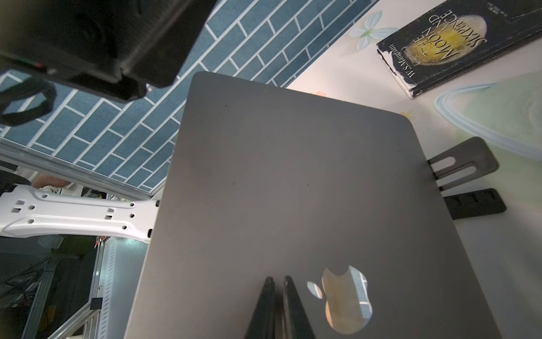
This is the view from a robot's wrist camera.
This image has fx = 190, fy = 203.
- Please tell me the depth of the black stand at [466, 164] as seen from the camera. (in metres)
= 0.161
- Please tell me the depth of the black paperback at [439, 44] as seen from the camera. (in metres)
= 0.345
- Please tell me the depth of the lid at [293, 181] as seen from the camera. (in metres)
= 0.129
